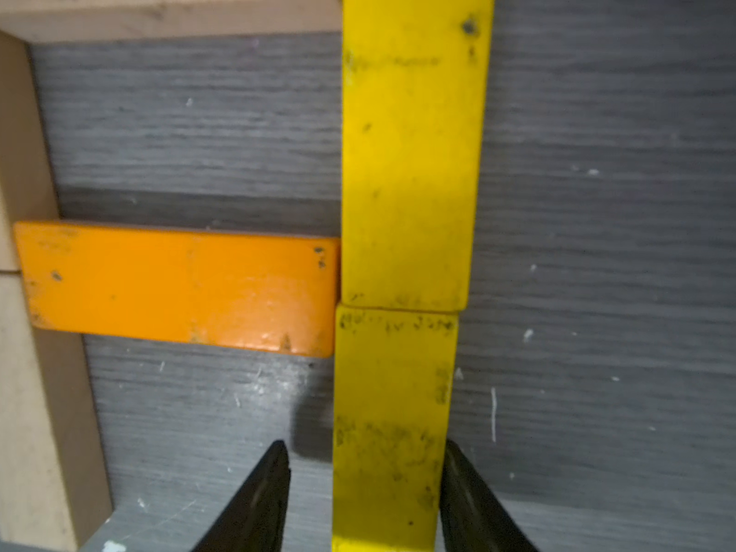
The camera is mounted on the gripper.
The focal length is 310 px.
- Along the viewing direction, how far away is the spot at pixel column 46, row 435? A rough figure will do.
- 9 centimetres
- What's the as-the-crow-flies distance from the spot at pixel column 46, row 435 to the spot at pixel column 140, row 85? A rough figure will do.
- 10 centimetres
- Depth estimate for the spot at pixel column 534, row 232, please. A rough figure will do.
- 8 centimetres
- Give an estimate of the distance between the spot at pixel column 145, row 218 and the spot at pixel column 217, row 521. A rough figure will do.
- 8 centimetres
